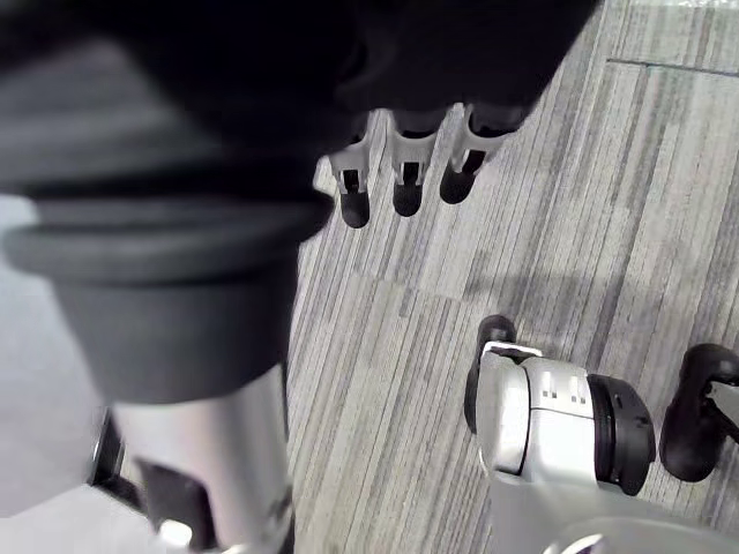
Please tell me whether the spot at pixel column 64, row 257 or the spot at pixel column 559, row 149 is farther from the camera.
Answer:
The spot at pixel column 559, row 149.
Estimate, in the real 3D scene, the distance from the spot at pixel column 39, row 31 to the spot at pixel column 359, row 433.
Answer:
64.0 centimeters.
How much distance separates the camera from the spot at pixel column 39, row 31?
Answer:
4.0 centimeters.
